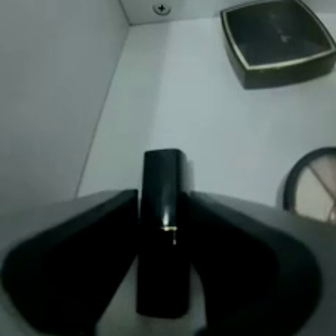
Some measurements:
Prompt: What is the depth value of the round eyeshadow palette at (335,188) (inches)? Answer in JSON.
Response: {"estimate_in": 3.5}

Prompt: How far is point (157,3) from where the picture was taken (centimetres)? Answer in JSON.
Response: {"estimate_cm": 14.2}

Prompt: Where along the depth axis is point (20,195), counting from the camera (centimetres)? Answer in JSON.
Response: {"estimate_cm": 9.4}

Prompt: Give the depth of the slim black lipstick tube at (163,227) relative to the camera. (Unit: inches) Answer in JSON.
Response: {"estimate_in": 4.5}

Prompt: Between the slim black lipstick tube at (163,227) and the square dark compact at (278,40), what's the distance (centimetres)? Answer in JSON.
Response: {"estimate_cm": 12.2}

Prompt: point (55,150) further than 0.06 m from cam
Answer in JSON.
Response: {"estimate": true}

